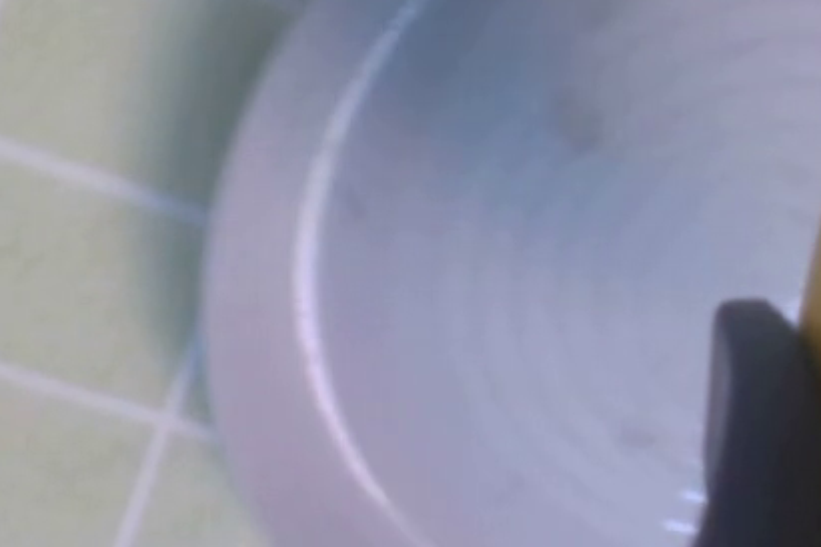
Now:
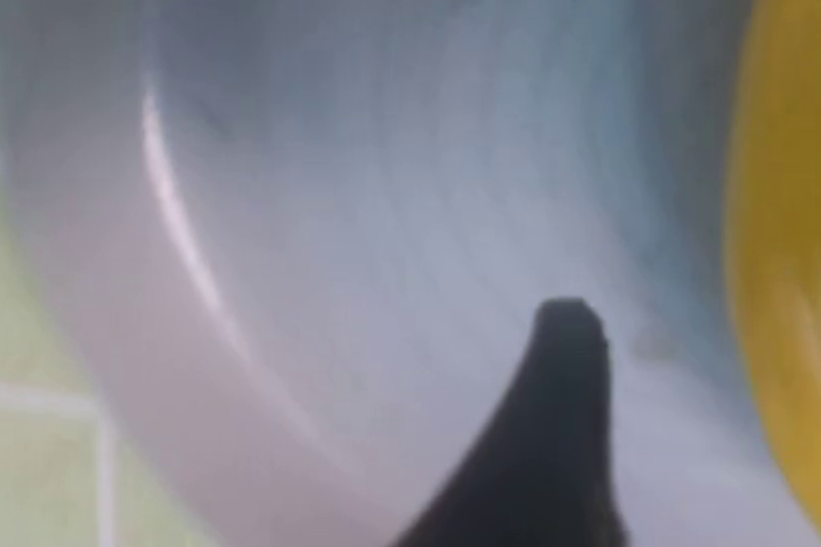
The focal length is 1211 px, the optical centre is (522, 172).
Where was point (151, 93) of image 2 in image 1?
[322, 169]
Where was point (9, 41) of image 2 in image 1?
[209, 105]
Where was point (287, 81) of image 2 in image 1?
[427, 183]
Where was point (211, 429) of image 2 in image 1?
[268, 454]
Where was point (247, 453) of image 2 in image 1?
[292, 479]
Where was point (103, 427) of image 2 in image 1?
[160, 437]
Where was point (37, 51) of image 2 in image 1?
[231, 118]
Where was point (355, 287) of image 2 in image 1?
[426, 355]
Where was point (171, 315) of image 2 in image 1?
[271, 353]
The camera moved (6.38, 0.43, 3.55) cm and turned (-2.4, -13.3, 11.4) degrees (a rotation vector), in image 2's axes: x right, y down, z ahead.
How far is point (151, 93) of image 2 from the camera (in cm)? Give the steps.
In image 1: (322, 169)
Lens distortion: small
Without the rotation = (322, 169) rotated by (2.4, 13.3, -11.4) degrees = (601, 130)
Disparity in x = 601 − 151 = 450 px
Pixels from centre = 601 − 522 = 79 px
Depth = (focal length × move right − pixels from centre × move ahead) / disparity = (1211 × 6.38 − 79 × 3.55) / 450 = (7726.18 − 280.45) / 450 = 7445.73 / 450 = 16.5 cm
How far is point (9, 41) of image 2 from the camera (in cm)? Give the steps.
In image 1: (209, 105)
Lens distortion: small
Without the rotation = (209, 105) rotated by (2.4, 13.3, -11.4) degrees = (483, 91)
Disparity in x = 483 − 9 = 474 px
Pixels from centre = 483 − 522 = -39 px
Depth = (focal length × move right − pixels from centre × move ahead) / disparity = (1211 × 6.38 − (-39) × 3.55) / 474 = (7726.18 − (-138.45)) / 474 = 7864.63 / 474 = 16.6 cm
